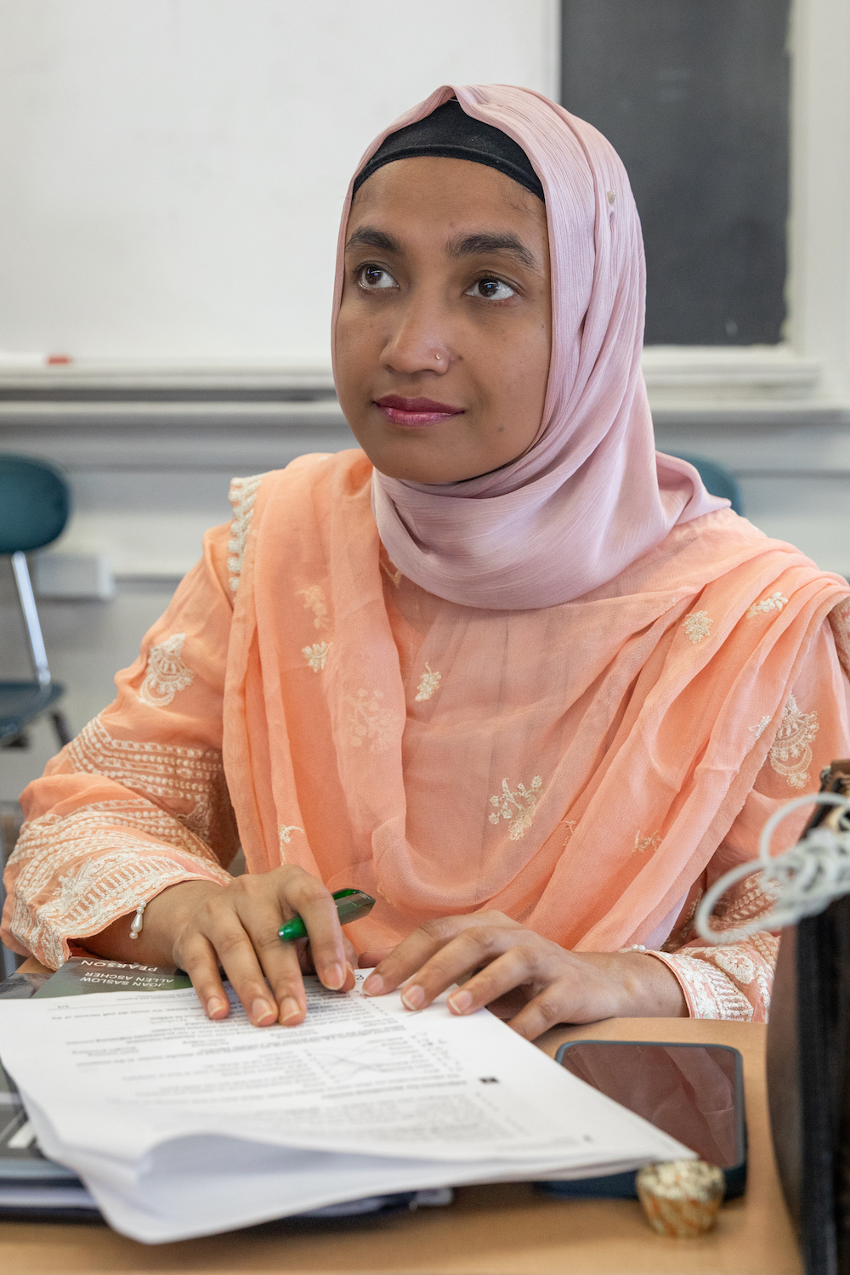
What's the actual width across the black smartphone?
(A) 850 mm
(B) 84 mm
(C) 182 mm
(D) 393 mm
B
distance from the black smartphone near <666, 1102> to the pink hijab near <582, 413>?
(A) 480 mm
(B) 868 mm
A
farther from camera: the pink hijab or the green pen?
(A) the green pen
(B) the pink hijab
B
